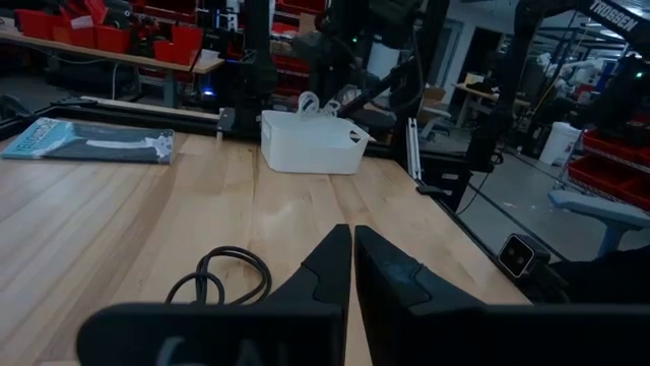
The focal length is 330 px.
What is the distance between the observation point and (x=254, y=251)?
37.9 cm

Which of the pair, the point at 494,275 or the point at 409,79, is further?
the point at 409,79

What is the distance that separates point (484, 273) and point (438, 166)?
43.7cm

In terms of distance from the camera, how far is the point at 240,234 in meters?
0.40

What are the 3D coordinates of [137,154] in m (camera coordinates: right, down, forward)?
(-0.316, -0.053, 0.544)

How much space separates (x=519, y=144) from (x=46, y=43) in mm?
4945

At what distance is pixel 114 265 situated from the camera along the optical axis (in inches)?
12.39

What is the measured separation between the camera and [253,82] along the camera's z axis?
66.8 cm

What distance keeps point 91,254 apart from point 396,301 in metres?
0.36

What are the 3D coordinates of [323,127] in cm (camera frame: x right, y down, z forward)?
(-0.8, -12.4, 70.0)

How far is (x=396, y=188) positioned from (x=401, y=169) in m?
0.13

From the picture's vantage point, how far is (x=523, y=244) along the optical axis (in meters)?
0.41

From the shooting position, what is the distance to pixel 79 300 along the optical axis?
273 mm

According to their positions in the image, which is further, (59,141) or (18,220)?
(59,141)

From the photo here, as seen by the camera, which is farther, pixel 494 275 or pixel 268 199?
pixel 268 199

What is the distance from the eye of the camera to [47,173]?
440mm

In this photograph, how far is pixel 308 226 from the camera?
1.484 feet

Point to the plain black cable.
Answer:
[226,275]
